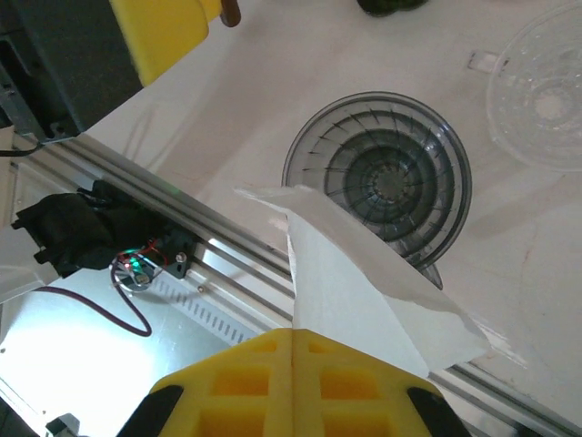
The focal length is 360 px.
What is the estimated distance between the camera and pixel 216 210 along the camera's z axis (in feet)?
1.493

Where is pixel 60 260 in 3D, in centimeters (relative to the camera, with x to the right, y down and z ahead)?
(-24.1, 4.5, 37.3)

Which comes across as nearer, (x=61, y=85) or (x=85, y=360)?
(x=61, y=85)

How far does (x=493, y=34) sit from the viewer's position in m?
0.304

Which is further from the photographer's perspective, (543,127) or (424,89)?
(424,89)

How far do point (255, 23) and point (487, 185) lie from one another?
295 mm

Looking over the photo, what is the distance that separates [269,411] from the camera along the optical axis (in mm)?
57

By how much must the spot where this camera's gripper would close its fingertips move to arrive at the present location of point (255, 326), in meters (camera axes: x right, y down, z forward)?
(-0.045, 0.105, 0.364)

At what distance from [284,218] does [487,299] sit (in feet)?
0.734

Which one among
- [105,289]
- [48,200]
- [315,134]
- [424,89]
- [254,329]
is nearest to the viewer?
[315,134]

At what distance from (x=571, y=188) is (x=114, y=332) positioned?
2.069ft

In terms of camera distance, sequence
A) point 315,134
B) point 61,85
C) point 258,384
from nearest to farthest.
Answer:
point 258,384 < point 61,85 < point 315,134

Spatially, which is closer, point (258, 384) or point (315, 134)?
point (258, 384)

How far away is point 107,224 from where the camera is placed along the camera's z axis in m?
0.433

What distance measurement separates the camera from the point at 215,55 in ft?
1.380

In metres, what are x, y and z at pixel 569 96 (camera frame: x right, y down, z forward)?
(0.229, -0.099, 0.289)

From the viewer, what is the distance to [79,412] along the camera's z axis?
0.659m

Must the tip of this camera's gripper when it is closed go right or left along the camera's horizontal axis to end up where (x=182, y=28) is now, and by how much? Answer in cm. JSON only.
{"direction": "left", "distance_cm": 4.4}

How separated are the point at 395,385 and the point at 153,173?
0.484m

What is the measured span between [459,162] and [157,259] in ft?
1.395

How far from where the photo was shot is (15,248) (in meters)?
0.355

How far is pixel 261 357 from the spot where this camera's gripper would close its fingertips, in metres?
0.021

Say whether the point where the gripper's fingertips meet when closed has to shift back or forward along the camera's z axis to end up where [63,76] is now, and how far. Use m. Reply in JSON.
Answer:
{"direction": "forward", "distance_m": 0.039}

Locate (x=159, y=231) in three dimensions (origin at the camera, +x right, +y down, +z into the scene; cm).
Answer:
(-17.8, 1.8, 48.9)

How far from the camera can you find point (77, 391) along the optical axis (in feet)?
2.135

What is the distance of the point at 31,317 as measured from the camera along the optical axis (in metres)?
0.677

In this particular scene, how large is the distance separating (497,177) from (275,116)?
0.760ft
